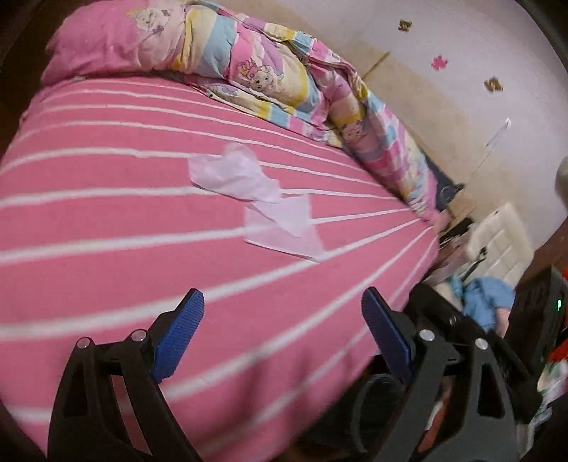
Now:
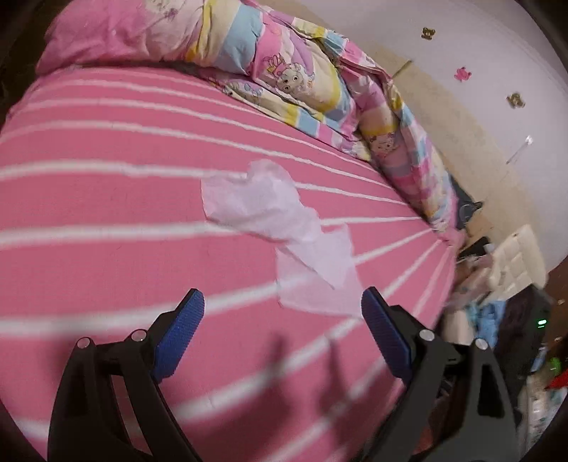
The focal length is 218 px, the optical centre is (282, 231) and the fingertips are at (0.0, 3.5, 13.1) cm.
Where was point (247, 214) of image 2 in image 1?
[220, 180]
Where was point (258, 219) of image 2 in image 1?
[229, 183]
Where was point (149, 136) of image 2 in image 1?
[148, 131]
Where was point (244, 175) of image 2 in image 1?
[220, 155]
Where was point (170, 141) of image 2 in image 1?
[164, 134]
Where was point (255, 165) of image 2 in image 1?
[228, 147]
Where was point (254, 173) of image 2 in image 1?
[227, 153]
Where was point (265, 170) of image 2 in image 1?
[235, 150]
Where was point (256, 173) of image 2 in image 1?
[228, 153]
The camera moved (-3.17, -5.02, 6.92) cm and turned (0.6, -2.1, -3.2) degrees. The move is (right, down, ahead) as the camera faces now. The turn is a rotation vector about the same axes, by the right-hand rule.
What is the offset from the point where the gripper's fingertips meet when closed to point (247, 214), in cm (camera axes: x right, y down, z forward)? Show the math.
Same point in image 1: (220, 180)
Lens distortion: too large to triangulate
Depth by eye ≈ 20.1 cm
Right of the camera = (x − centre x) × depth ÷ focal length = (247 − 282) × 20.1 ÷ 218 = -3.2 cm
Down from the camera = (y − centre y) × depth ÷ focal length = (214 − 231) × 20.1 ÷ 218 = -1.6 cm
Offset = (right, down, depth) − fingertips = (-3.2, -1.6, 20.1) − (0.0, 3.5, 13.1) = (-3.2, -5.1, 7.0) cm
Between the fingers? no
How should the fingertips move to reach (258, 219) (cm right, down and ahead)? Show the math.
Same point in image 1: (229, 183)
Lens distortion: small
With the camera's turn undone = (229, 183) rotated by (-0.6, 2.1, 3.2) degrees = (240, 183)
Disparity in y = 183 − 219 = -36 px
Pixels from centre = 183 − 231 = -48 px
Depth = (focal length × move down − pixels from centre × move ahead) ÷ disparity = (218 × (-5.02) − (-48) × 6.92) ÷ (-36) = (-1094.36 − (-332.16)) ÷ (-36) = -762.2 ÷ (-36) = 21.2 cm
Right of the camera = (x − centre x) × depth ÷ focal length = (258 − 282) × 21.2 ÷ 218 = -2.3 cm
Down from the camera = (y − centre y) × depth ÷ focal length = (219 − 231) × 21.2 ÷ 218 = -1.2 cm
Offset = (right, down, depth) − fingertips = (-2.3, -1.2, 21.2) − (0.0, 3.5, 13.1) = (-2.3, -4.7, 8.1) cm
Between the fingers? no
